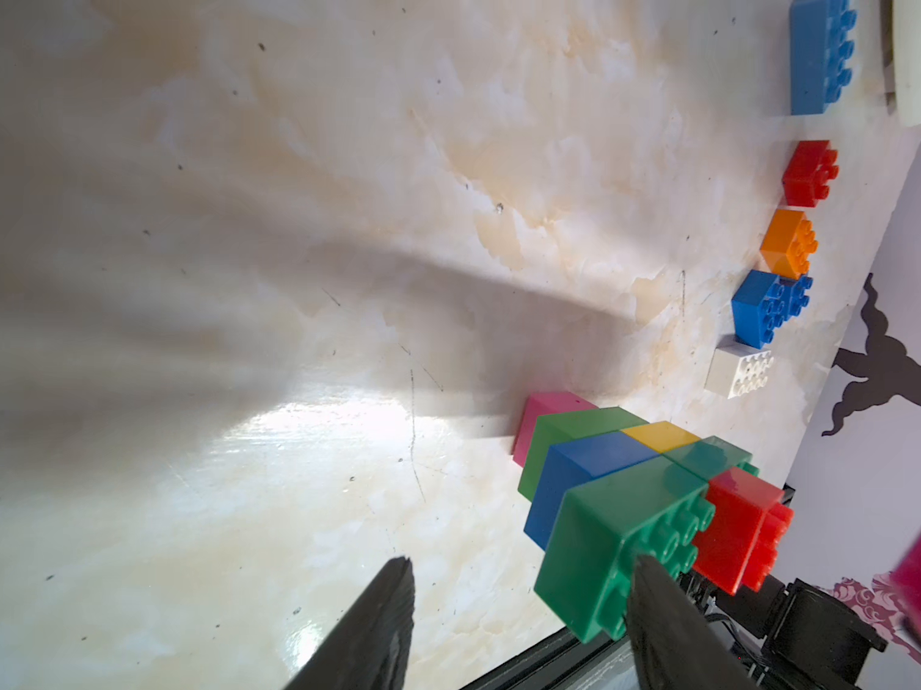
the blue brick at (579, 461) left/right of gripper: right
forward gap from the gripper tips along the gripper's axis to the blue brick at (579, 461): 0.040 meters
